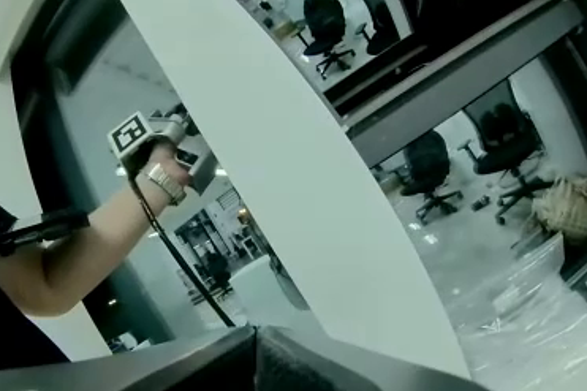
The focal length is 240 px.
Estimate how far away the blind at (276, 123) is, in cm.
18.0
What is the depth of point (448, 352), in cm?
14.3
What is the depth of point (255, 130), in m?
0.172
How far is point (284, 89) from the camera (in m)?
0.161
